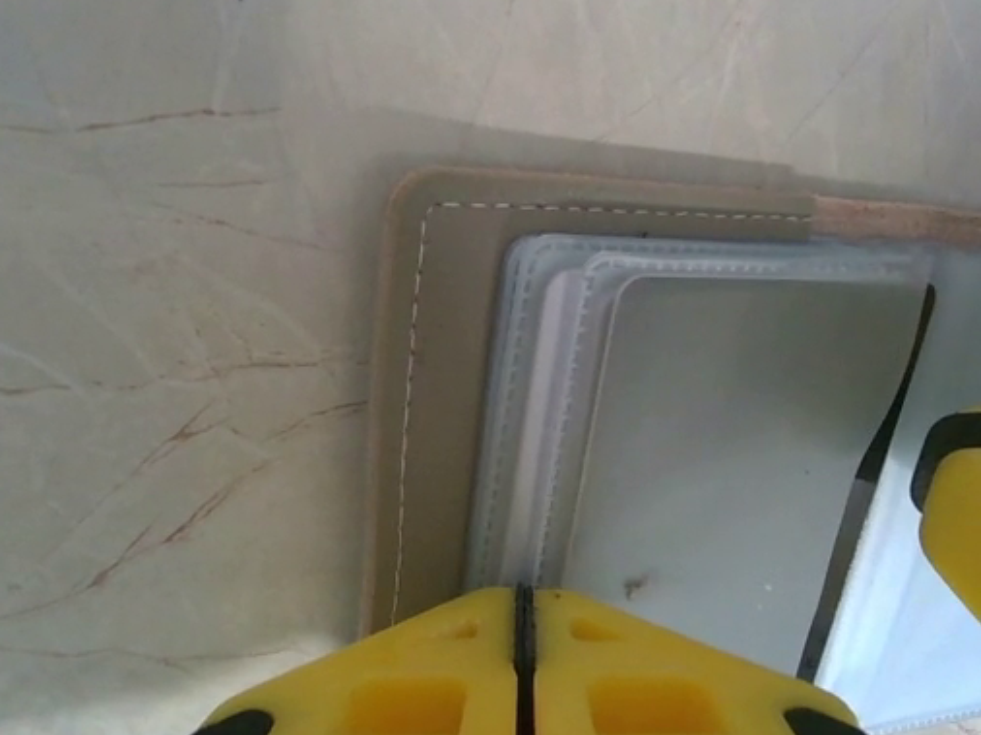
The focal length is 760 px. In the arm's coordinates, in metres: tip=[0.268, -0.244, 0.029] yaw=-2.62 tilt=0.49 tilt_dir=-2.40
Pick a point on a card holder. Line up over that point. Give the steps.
Card holder: at (398, 400)
Where the gripper would land: (482, 573)
Error right in the image ≈ -0.011 m
Error up in the image ≈ 0.029 m
Image right, in the arm's axes = (cos(yaw), sin(yaw)) = (cos(-2.62), sin(-2.62)) = (-0.867, -0.498)
Image up, in the arm's axes = (-sin(yaw), cos(yaw)) = (0.498, -0.867)
Move = error right · image right + error up · image up = -0.011 · (-0.867, -0.498) + 0.029 · (0.498, -0.867) = (0.024, -0.020) m
Goal = tip + move = (0.268, -0.244) + (0.024, -0.020) = (0.292, -0.264) m
Distance to move = √(0.024² + (-0.020)²) = 0.031 m
Lined up before the move (within 0.02 m)? 0.031 ≥ 0.02, so no
